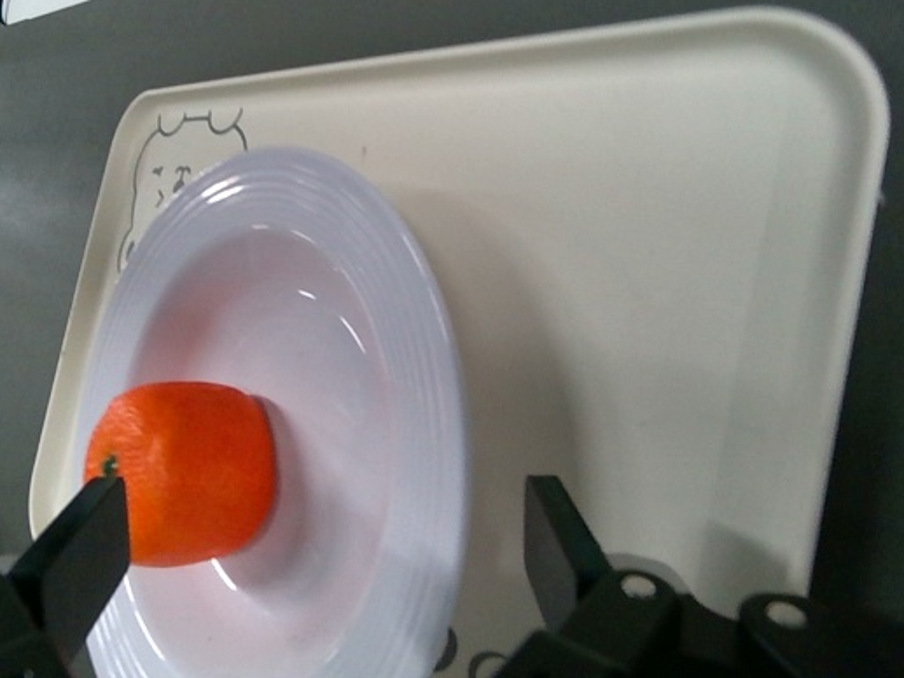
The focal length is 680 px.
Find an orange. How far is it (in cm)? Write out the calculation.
Location: (187, 442)
Endpoints: (84, 474), (275, 474)
Apparent size = 275 - 84 = 191 px
Physical size ≈ 7.0 cm
Depth = focal length × physical size / apparent size = 680 × 7.0 / 191 = 24.9 cm
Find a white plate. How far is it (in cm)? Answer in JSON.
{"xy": [277, 283], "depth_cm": 27.7}
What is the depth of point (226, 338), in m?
0.30
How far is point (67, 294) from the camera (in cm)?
44.8
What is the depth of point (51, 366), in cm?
44.5
